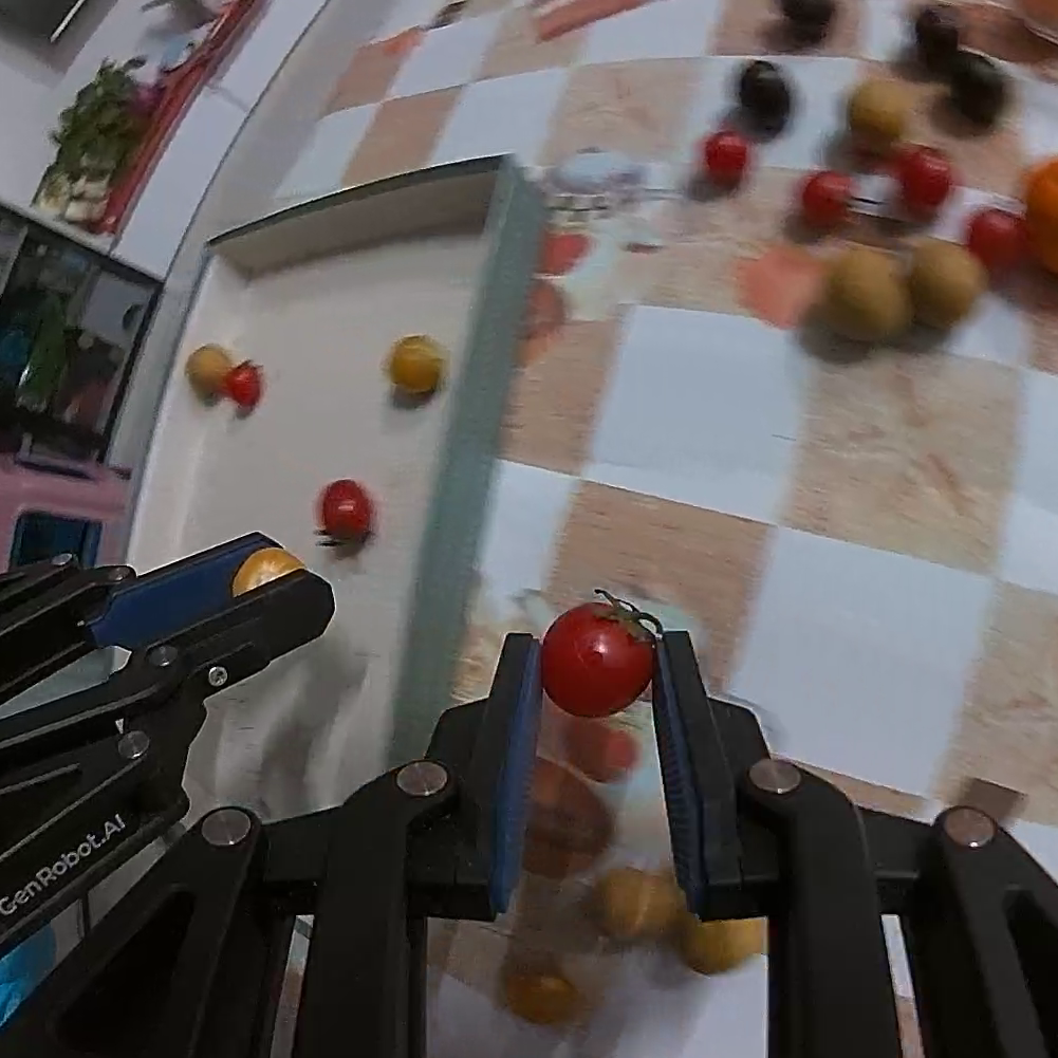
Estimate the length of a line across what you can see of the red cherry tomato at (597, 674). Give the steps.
Actual size ≈ 2.1 cm
Edge pixels: (597, 602), (597, 717)
Apparent size = 717 − 602 = 115 px
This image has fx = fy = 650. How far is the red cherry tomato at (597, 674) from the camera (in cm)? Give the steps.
Depth = focal length × actual size ÷ apparent size = 650 × 2.1 ÷ 115 = 11.9 cm
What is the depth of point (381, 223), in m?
0.267
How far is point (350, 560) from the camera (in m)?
0.241
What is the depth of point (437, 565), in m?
0.198
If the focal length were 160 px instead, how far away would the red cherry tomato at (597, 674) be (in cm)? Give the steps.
Depth = focal length × actual size ÷ apparent size = 160 × 2.1 ÷ 115 = 2.9 cm
